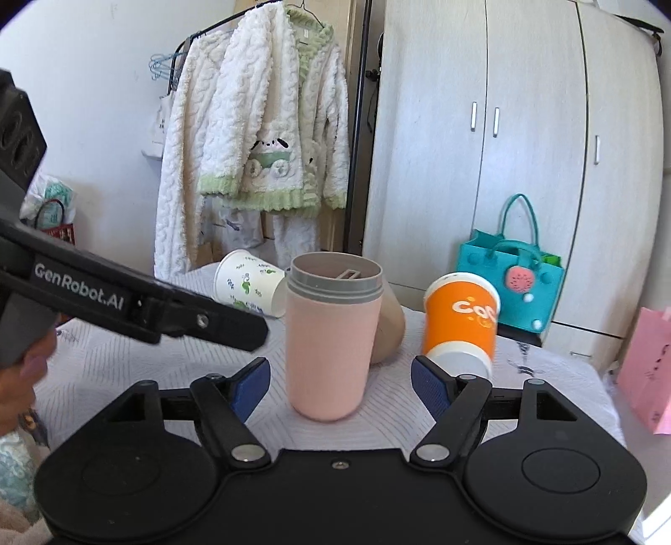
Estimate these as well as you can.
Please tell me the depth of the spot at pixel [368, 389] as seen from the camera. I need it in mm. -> 258mm
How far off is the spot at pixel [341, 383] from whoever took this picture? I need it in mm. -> 198mm
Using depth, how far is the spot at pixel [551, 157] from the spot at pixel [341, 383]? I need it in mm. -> 957mm
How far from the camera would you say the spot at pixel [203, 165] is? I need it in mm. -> 683mm
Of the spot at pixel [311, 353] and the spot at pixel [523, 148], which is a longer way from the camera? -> the spot at pixel [523, 148]
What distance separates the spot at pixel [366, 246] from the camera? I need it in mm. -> 1052mm
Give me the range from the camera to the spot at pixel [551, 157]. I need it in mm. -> 723mm
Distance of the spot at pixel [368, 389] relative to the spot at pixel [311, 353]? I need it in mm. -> 92mm
